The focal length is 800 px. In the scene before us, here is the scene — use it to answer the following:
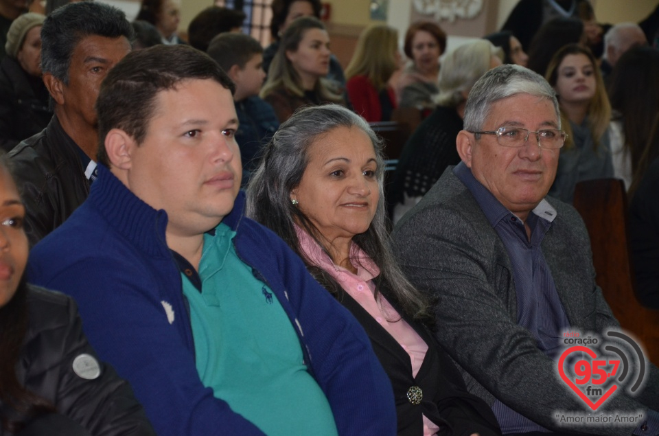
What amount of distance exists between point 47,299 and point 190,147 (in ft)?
1.46

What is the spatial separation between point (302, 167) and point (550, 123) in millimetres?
880

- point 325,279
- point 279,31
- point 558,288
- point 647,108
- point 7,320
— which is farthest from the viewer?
point 279,31

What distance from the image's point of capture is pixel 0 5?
4.79 metres

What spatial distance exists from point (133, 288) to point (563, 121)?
325 cm

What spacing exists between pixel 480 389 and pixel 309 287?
2.55ft

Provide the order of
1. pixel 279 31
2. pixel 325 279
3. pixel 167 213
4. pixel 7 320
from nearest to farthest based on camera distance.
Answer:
pixel 7 320 → pixel 167 213 → pixel 325 279 → pixel 279 31

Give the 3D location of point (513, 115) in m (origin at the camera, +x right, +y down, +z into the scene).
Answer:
(0.61, -0.34, 2.62)

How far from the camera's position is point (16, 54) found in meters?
4.26

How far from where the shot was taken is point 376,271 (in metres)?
2.37

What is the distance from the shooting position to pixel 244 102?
15.5 ft

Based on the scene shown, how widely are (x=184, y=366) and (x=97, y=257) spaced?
10.9 inches

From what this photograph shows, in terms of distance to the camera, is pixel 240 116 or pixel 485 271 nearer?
pixel 485 271

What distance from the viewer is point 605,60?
7656mm

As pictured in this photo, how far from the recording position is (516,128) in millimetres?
2623

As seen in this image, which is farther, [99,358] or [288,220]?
[288,220]

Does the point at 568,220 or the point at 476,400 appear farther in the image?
the point at 568,220

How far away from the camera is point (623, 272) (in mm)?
3137

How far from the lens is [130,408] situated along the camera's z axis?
58.1 inches

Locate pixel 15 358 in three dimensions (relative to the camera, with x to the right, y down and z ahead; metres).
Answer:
(-0.55, 0.25, 1.40)

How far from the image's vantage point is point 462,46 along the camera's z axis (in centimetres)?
484

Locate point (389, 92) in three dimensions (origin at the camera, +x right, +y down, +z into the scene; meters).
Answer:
(0.50, -1.04, 6.58)

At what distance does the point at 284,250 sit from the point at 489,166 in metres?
0.95
